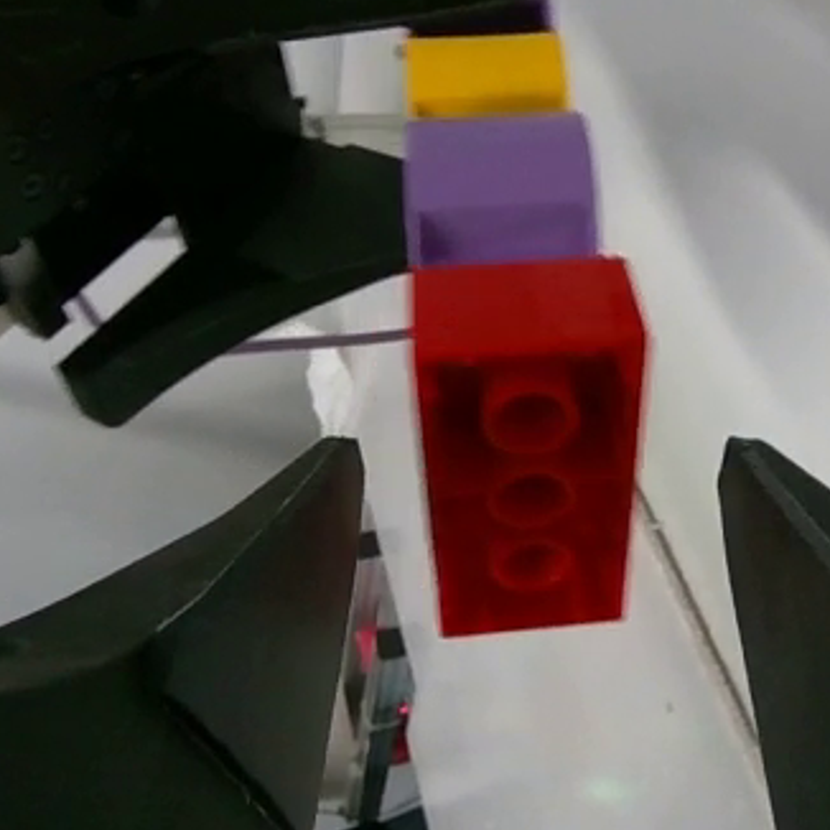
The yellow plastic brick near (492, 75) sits 0.08 metres from the gripper's fingertips.
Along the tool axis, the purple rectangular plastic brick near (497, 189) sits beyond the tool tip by 0.04 metres.
